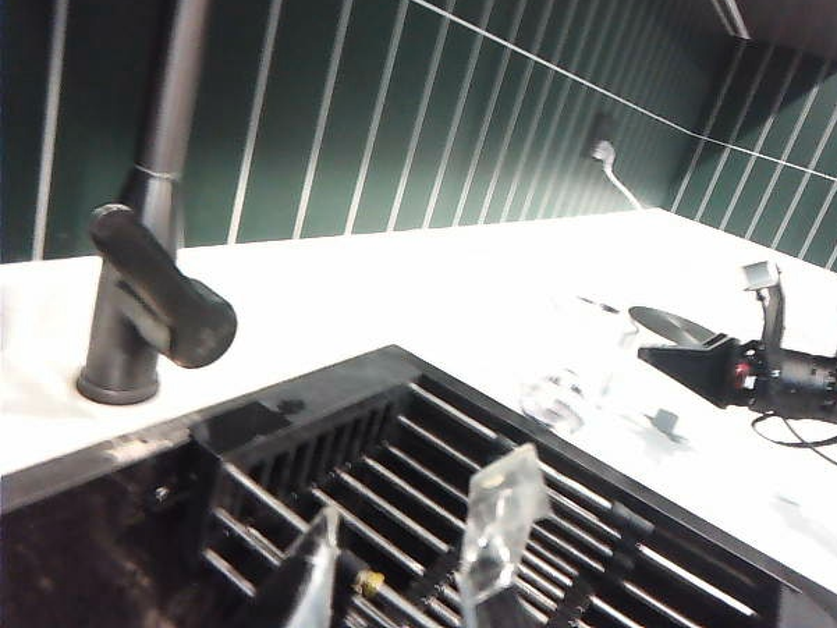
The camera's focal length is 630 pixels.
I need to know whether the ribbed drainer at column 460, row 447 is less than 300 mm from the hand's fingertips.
no
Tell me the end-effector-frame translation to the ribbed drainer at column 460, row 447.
right: 8 mm, down: 279 mm, forward: 326 mm
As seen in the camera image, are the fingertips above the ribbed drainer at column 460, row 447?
no
